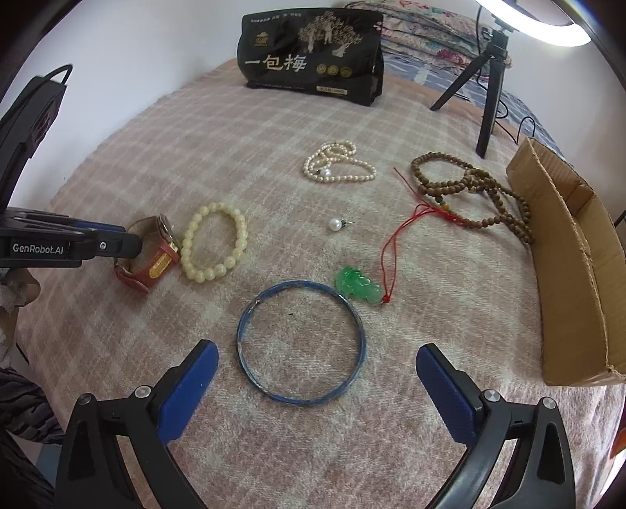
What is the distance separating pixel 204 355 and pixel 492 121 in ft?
1.29

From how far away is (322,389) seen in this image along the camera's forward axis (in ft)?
0.38

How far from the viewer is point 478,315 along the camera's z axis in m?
0.13

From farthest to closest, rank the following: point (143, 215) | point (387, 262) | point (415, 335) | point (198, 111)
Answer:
1. point (198, 111)
2. point (143, 215)
3. point (387, 262)
4. point (415, 335)

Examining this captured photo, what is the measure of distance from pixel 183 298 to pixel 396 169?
0.20 m

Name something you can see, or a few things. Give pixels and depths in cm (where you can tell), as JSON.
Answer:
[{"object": "blue bangle", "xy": [301, 341]}, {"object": "cream bead bracelet", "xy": [213, 244]}, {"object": "open cardboard box", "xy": [571, 258]}, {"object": "ring-light tripod", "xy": [492, 87]}, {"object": "pearl strand", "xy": [337, 163]}, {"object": "loose pearl", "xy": [335, 224], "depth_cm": 15.8}]

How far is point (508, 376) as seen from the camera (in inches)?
4.30

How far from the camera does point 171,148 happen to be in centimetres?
22.2

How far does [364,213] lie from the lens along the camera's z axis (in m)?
0.17

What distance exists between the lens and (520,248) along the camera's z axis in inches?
6.19

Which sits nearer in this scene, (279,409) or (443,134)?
(279,409)

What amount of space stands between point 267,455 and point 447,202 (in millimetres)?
224

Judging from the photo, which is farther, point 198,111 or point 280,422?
point 198,111

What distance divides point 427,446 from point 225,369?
0.12 metres

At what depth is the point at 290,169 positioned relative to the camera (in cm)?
19.4

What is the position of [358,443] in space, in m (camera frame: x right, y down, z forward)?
(0.022, 0.087, 0.099)

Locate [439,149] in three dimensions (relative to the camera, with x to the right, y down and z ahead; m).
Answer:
(0.142, -0.140, 0.223)

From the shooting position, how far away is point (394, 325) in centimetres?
13.0
